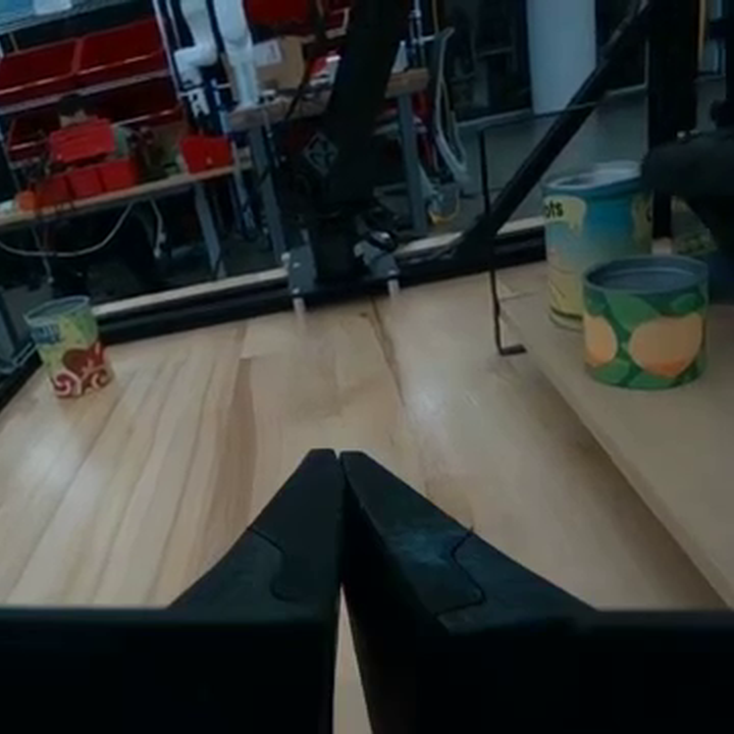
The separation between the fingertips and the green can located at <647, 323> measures thirty-one centimetres.
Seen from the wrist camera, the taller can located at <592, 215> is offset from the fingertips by eighteen centimetres right.
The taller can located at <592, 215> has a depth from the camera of forty-two centimetres.
